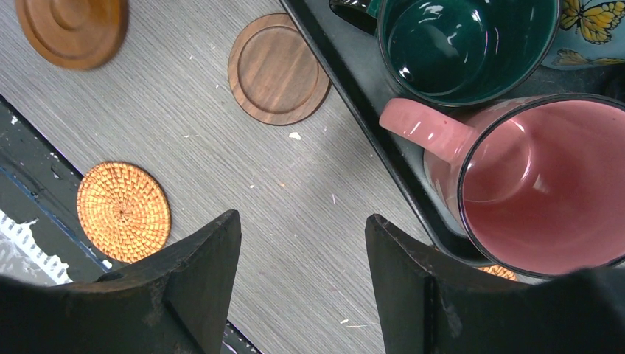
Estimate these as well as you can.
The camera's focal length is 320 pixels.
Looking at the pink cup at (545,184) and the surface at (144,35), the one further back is the surface at (144,35).
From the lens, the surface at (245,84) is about 274 mm away.
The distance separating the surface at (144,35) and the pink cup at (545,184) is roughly 350 mm.
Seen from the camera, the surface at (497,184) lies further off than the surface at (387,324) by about 140 mm.
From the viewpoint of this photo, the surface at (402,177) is 261 mm away.
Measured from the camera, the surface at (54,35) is 299 mm away.
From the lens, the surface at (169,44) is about 284 mm away.
